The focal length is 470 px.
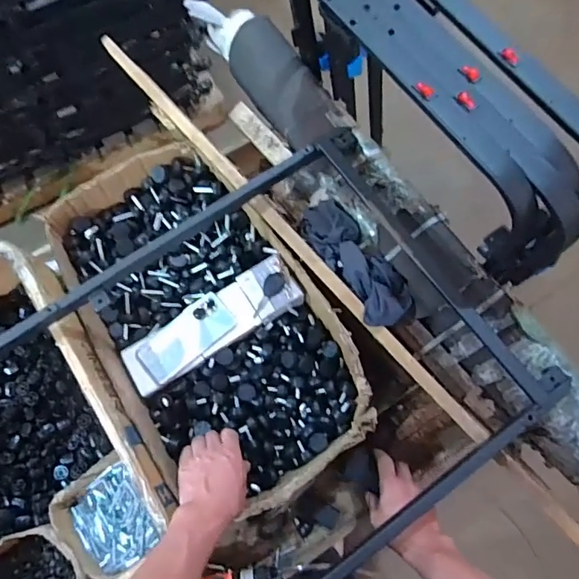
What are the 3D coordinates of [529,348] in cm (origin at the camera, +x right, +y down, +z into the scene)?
(32.7, 8.1, 64.0)

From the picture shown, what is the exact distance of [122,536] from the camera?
69.9cm

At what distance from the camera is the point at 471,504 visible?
1.139 metres

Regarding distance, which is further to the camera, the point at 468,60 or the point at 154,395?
the point at 154,395

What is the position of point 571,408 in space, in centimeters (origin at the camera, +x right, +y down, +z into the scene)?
(37.4, 15.7, 62.1)

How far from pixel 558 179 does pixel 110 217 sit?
2.289ft

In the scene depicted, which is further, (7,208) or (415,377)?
(7,208)

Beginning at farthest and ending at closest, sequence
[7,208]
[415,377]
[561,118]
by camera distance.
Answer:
[7,208] > [415,377] > [561,118]

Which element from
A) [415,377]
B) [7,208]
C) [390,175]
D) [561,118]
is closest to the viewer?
[561,118]

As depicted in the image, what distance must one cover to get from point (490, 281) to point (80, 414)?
658 mm

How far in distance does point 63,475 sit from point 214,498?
1.015 ft

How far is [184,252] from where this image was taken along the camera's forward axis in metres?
0.831

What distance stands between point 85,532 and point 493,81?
2.745 feet

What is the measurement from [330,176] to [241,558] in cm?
63.4

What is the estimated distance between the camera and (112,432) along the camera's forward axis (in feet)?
2.069

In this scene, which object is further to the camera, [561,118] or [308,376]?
[308,376]

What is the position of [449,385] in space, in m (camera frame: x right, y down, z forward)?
(0.228, 0.137, 0.671)

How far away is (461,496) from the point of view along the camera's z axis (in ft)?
3.806

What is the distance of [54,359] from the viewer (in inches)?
29.40

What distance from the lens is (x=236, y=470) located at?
2.029 ft

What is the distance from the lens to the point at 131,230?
85.5 centimetres

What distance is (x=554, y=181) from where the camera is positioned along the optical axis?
0.516 m

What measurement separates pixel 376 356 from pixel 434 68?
1.493ft
